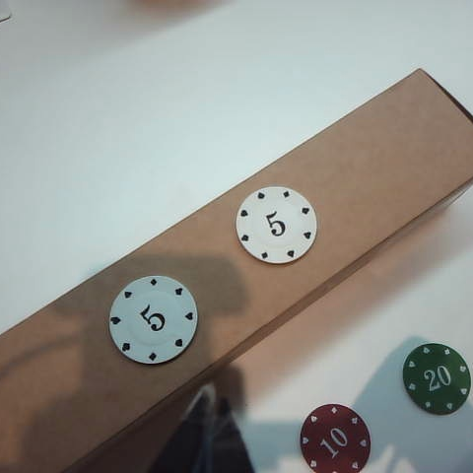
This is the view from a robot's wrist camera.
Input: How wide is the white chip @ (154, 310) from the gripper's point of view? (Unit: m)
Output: 0.038
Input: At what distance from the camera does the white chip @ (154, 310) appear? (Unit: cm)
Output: 19.9
